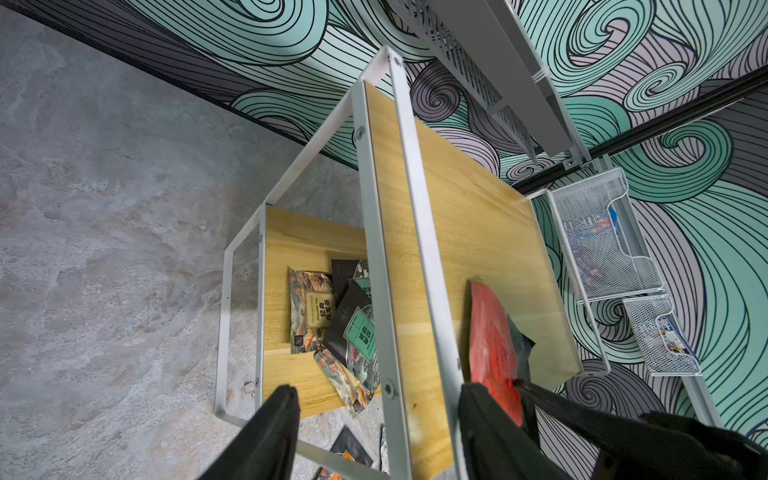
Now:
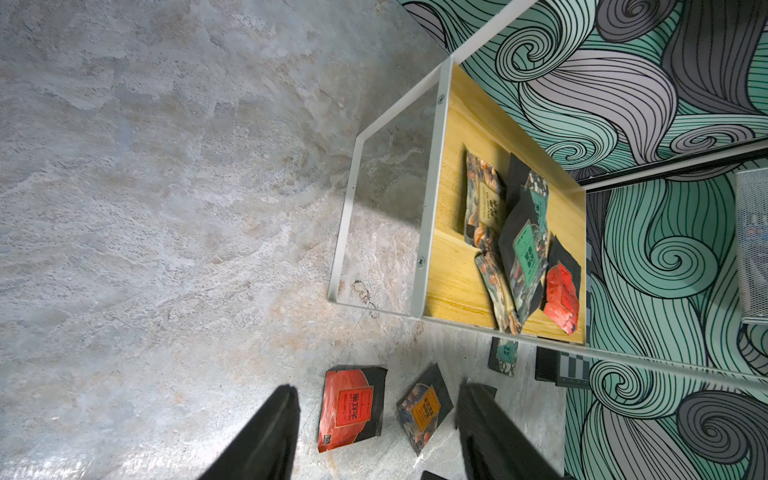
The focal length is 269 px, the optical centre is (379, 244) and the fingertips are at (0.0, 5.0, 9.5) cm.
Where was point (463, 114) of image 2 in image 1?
[284, 243]
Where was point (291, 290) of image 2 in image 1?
[171, 420]
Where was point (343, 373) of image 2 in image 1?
out of view
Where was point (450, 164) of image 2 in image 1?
[275, 289]
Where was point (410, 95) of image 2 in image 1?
[250, 223]
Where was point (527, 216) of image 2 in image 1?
[356, 304]
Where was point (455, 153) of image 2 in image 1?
[280, 278]
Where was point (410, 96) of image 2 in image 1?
[251, 224]
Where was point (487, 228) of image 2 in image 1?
[317, 329]
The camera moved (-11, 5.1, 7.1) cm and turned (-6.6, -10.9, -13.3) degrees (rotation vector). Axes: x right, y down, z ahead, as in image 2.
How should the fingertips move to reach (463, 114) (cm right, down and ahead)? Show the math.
Same point in image 1: (284, 243)
Lens distortion: small
Without the rotation = (284, 243) rotated by (6.6, 10.9, 13.3) degrees = (344, 197)
Shift in x = 344 - 463 = -119 px
Pixels from centre = 344 - 379 = -35 px
Depth = (focal length * move right - pixels from centre * move ahead) / shift = (269 * (-11) - (-35) * 7.1) / (-119) = (-2959 - (-248.5)) / (-119) = -2710.5 / (-119) = 22.8 cm
Right of the camera ≈ 7.2 cm
Down from the camera ≈ -10.3 cm
Offset = (right, down, depth) - fingertips = (7.2, -10.3, 22.8) - (0.0, 5.0, 9.5) = (7.2, -15.3, 13.3) cm
Is that point where the fingertips would close? no
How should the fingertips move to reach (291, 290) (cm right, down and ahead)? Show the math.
Same point in image 1: (171, 420)
Lens distortion: small
Without the rotation = (171, 420) rotated by (6.6, 10.9, 13.3) degrees = (226, 324)
Shift in x = 226 - 291 = -65 px
Pixels from centre = 226 - 379 = -153 px
Depth = (focal length * move right - pixels from centre * move ahead) / shift = (269 * (-11) - (-153) * 7.1) / (-65) = (-2959 - (-1086.3)) / (-65) = -1872.7 / (-65) = 28.8 cm
Right of the camera ≈ -9.4 cm
Down from the camera ≈ 4.6 cm
Offset = (right, down, depth) - fingertips = (-9.4, 4.6, 28.8) - (0.0, 5.0, 9.5) = (-9.4, -0.4, 19.3) cm
Is that point where the fingertips would close? no
